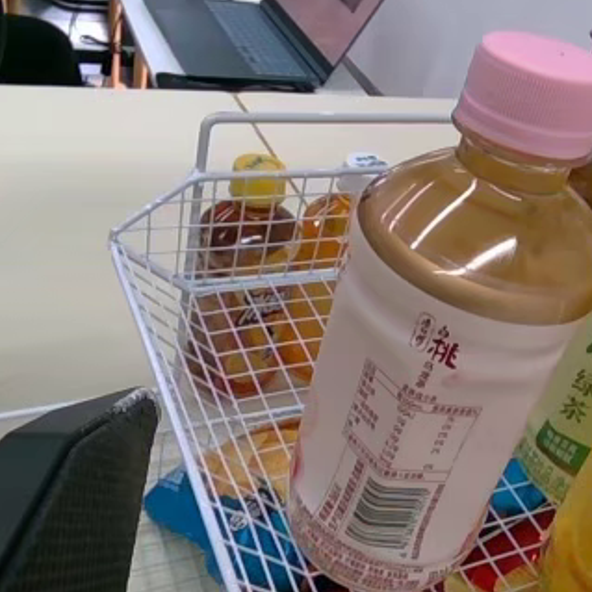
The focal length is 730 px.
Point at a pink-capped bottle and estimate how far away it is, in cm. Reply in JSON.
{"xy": [479, 257], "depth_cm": 16.2}
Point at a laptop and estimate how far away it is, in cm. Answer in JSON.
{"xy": [284, 41], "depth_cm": 117.0}
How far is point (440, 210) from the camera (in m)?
0.167
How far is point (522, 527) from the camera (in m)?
0.278
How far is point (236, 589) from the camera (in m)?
0.187
